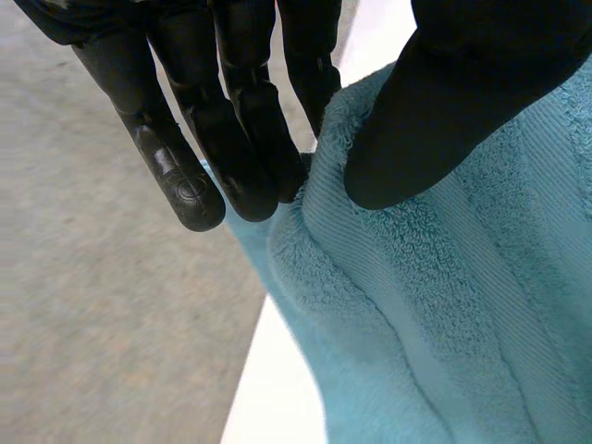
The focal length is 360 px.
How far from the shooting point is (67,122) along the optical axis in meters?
0.529

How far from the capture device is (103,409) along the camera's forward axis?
491 millimetres

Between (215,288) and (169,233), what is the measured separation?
11.3 cm

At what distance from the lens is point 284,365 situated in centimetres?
49.8

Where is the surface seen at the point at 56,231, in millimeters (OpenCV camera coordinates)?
(-334, 9, 501)

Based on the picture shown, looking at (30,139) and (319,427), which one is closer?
(319,427)

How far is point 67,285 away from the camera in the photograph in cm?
49.6

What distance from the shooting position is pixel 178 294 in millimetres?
560

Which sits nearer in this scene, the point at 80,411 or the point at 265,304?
the point at 80,411

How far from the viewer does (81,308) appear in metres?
0.500

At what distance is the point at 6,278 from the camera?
1.533 ft

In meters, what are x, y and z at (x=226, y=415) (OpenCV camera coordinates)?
(-0.110, 0.296, 0.560)

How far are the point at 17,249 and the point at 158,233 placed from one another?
7.06 inches

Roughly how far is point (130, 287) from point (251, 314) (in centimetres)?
19.2

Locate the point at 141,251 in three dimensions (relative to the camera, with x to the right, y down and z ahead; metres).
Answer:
(-0.234, 0.039, 0.547)

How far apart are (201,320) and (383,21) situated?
0.640 m

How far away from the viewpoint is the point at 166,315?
0.548 m

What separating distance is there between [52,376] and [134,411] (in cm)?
11.7

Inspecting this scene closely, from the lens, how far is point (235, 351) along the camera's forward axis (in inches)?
22.97

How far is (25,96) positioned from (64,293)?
0.285 meters

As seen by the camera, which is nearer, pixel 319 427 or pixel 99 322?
pixel 319 427
